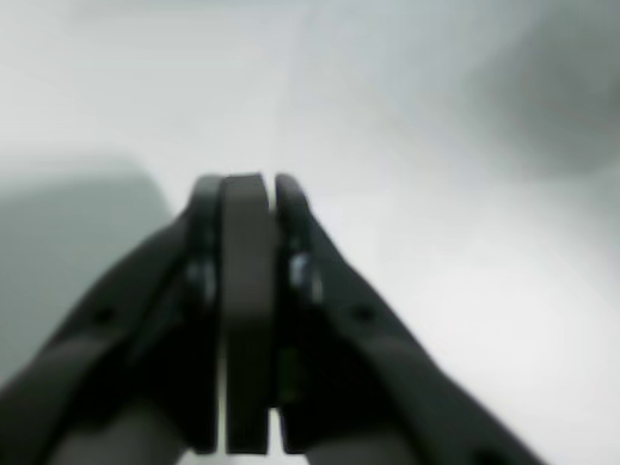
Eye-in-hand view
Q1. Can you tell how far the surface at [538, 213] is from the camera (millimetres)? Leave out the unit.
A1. 149

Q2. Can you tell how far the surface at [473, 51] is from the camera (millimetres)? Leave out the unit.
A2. 145

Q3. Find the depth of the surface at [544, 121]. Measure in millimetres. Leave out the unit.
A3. 148

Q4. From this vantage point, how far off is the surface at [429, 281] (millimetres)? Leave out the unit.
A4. 147

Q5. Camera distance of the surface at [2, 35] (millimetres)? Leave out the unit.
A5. 132

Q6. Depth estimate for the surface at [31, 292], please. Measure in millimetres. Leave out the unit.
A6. 137

